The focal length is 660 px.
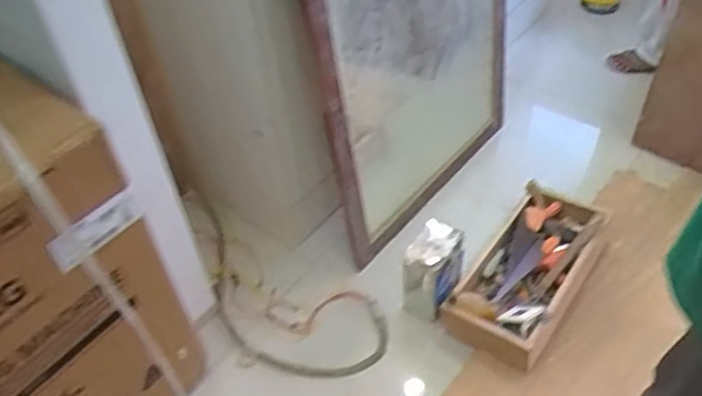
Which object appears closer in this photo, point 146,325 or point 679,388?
point 679,388

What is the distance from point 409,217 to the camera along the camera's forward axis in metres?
2.013

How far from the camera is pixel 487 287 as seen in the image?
5.780 feet

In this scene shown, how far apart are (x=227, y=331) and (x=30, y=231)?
0.802 metres

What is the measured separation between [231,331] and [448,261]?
60.7 centimetres

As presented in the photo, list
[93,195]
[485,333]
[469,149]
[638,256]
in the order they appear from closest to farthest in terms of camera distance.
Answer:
1. [93,195]
2. [485,333]
3. [638,256]
4. [469,149]

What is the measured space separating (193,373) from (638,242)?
125.8 cm

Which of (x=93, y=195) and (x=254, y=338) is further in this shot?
(x=254, y=338)

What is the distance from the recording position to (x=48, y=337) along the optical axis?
3.918ft

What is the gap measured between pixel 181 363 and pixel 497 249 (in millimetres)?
893

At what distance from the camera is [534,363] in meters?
1.616

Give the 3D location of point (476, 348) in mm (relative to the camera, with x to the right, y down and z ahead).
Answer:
(317, 381, 1663)

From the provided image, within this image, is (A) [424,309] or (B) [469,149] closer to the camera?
(A) [424,309]

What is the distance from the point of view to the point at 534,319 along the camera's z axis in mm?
1596

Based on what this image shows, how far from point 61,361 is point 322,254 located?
791mm

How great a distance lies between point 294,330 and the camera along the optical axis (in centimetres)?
175.1

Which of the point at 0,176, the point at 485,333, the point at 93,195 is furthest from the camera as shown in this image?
the point at 485,333

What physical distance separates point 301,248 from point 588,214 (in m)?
0.828

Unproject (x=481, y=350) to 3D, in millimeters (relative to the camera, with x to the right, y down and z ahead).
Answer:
(330, 385, 1660)

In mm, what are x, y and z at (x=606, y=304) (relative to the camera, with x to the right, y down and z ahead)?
(688, 287, 1773)

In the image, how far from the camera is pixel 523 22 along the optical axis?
2.664 metres

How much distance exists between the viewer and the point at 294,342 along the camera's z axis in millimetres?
1730

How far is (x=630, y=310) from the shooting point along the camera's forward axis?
1.730 m
